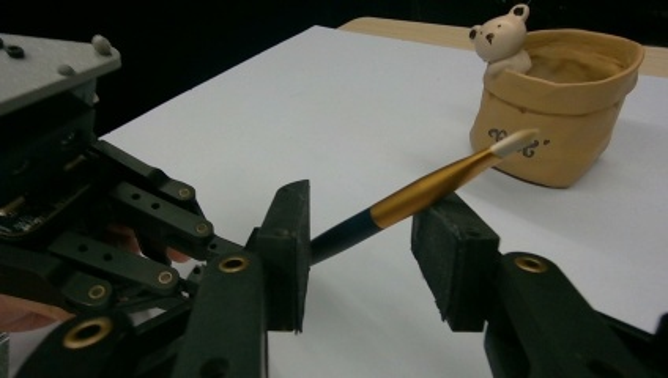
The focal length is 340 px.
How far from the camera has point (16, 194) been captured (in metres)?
0.130

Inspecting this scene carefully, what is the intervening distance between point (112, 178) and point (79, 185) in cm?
1.5

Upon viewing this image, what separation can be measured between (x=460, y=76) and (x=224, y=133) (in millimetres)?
266

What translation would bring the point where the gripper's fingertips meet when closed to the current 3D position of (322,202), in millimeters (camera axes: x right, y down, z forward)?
(-18, 4, 157)

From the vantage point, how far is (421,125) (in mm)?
313

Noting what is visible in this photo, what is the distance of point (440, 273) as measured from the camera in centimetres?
8.2

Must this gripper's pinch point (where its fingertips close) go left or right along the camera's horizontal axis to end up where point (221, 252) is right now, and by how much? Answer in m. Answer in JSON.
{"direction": "left", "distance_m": 0.060}

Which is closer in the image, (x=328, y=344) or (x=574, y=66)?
(x=328, y=344)

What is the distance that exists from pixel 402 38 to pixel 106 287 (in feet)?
1.682

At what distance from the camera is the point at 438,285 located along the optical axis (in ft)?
0.272

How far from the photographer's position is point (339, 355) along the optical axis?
18.1 cm

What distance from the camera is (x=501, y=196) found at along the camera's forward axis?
232 millimetres

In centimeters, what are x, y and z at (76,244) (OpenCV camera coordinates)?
(-9.7, 2.1, 12.8)

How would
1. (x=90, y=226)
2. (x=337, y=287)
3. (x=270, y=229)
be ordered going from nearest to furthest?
(x=270, y=229), (x=90, y=226), (x=337, y=287)

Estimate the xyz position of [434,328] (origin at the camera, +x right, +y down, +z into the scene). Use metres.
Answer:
(0.053, 0.074, 0.179)

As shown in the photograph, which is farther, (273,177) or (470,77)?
(470,77)

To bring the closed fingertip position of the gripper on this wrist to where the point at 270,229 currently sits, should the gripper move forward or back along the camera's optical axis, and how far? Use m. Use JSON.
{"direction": "back", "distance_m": 0.036}

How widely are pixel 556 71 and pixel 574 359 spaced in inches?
9.57

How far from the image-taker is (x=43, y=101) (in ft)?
0.430

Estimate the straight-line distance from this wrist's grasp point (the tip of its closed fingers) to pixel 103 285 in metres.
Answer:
0.096

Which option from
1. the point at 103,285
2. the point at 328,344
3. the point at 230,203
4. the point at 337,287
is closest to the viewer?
the point at 103,285

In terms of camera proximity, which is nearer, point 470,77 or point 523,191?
point 523,191

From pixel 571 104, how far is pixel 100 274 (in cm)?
23.5

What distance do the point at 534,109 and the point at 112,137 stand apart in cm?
48.8

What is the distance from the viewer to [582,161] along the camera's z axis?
207mm

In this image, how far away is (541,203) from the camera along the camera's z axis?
0.719 feet

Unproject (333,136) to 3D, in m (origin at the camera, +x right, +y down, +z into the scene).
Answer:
(0.000, -0.051, 0.334)
